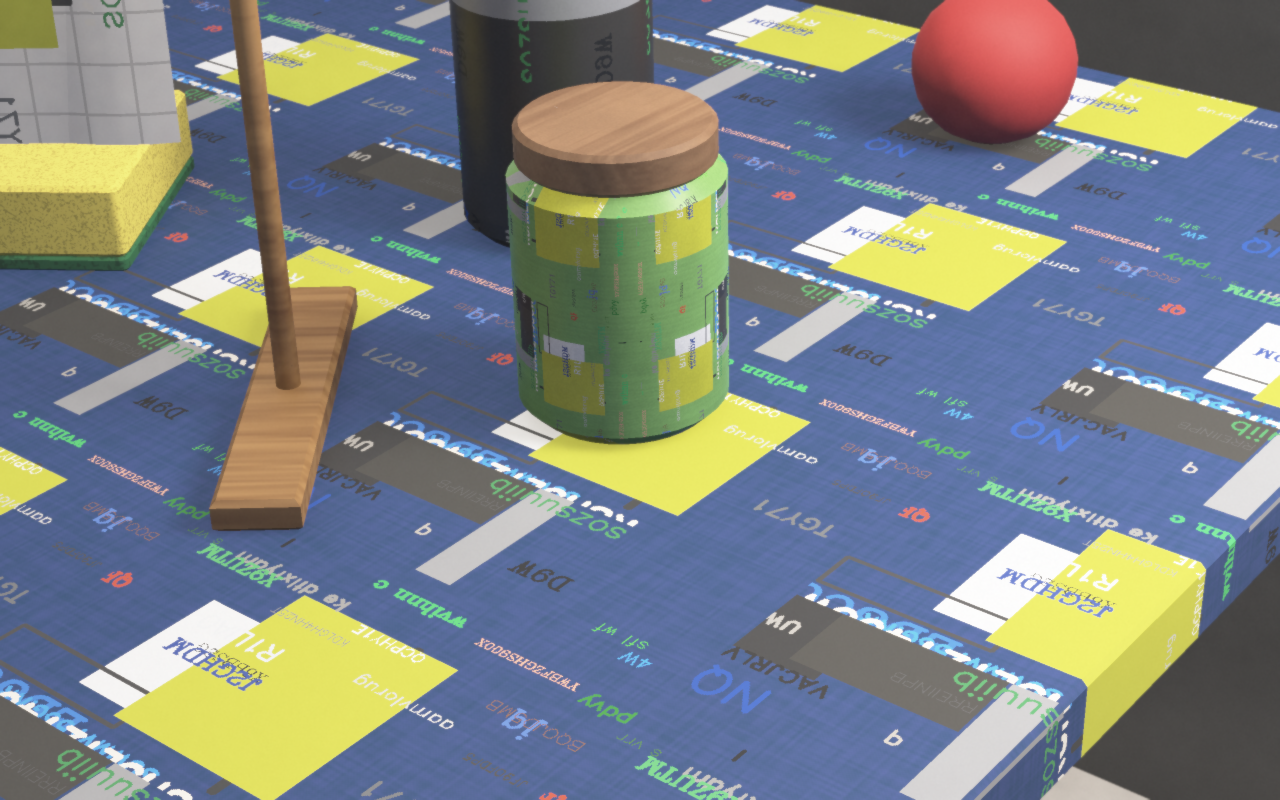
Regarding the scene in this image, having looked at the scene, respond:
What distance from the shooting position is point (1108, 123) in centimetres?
101.1

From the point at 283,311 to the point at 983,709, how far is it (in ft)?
0.945

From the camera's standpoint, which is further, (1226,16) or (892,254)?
(1226,16)

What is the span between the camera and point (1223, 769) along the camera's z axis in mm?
1572

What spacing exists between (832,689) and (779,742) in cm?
2.9

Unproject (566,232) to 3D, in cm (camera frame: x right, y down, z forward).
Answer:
(-2.4, -5.5, 72.8)

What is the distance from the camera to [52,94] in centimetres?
72.0

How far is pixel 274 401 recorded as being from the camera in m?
0.779

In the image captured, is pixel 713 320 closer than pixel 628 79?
Yes

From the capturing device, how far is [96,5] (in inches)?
27.71

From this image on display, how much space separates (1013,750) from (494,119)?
0.371m

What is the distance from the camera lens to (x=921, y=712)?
63.4 cm

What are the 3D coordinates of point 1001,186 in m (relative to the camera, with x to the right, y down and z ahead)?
(0.156, -0.092, 0.953)

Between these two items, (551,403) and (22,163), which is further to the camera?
(22,163)

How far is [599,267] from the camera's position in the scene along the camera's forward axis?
0.730 metres

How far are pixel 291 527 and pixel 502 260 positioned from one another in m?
0.211

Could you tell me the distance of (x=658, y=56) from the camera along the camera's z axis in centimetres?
110.1
